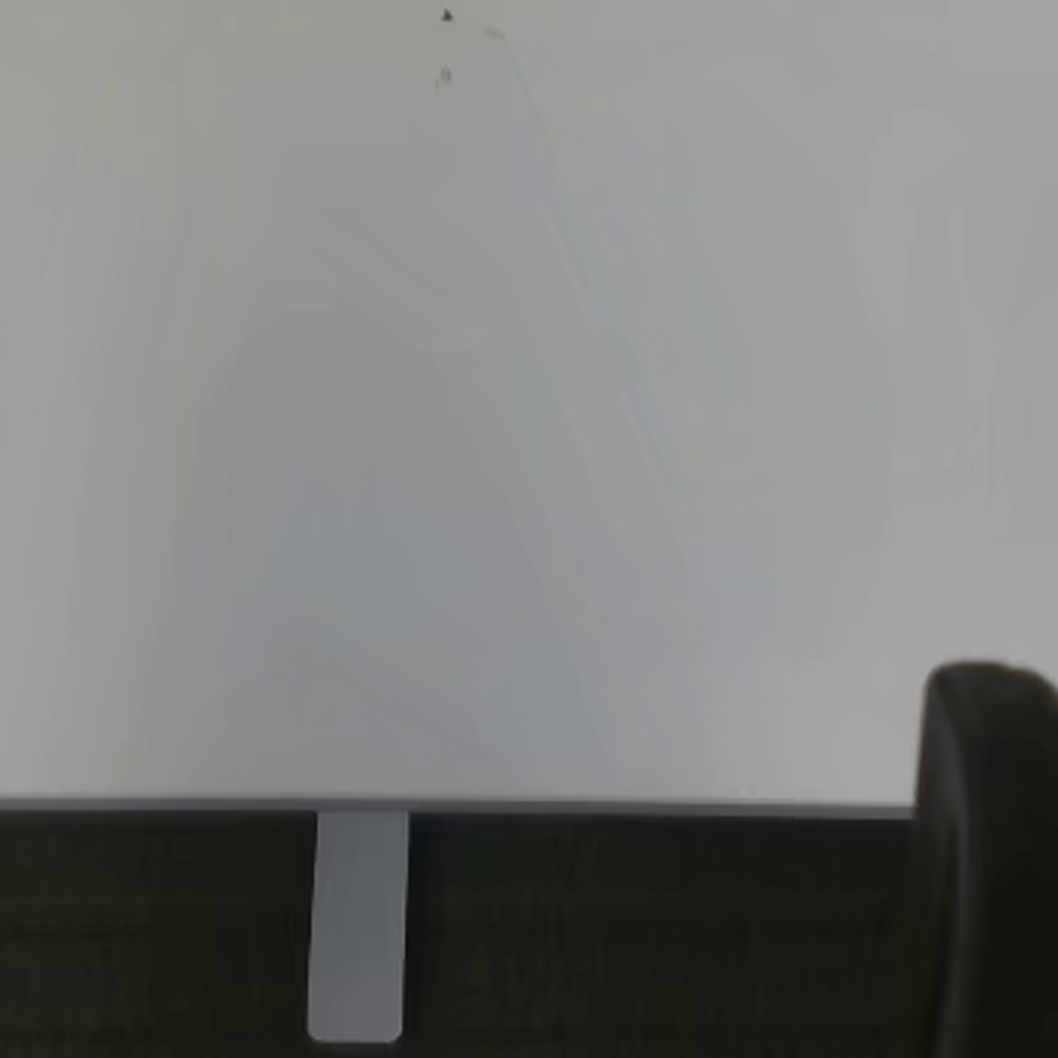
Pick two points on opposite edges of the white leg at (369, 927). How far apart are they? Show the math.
Actual size: about 6.1 cm
Opposite edges: (313, 926), (404, 929)
Size in the image = sqrt((404 - 313)^2 + (929 - 926)^2) = 91 px
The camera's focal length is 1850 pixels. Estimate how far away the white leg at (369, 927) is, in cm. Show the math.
Distance = focal length * actual size / size in the image = 1850 * 6.1 / 91 = 124.0 cm
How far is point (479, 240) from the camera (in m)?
0.523
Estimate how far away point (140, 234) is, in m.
0.526
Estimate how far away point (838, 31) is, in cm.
54.9
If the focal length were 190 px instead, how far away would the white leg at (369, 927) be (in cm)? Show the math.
Distance = focal length * actual size / size in the image = 190 * 6.1 / 91 = 12.7 cm
